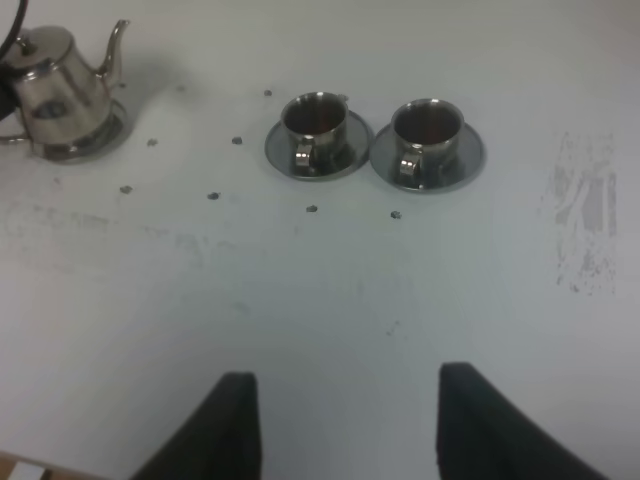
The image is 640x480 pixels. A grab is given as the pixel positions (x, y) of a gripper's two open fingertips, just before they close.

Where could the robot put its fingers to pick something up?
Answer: [[369, 153], [476, 153]]

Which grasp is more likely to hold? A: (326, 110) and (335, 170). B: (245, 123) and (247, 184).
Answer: A

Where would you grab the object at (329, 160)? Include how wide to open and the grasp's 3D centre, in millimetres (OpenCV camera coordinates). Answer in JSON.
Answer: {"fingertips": [[268, 150], [363, 136]], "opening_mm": 84, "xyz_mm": [-6, -86, 532]}

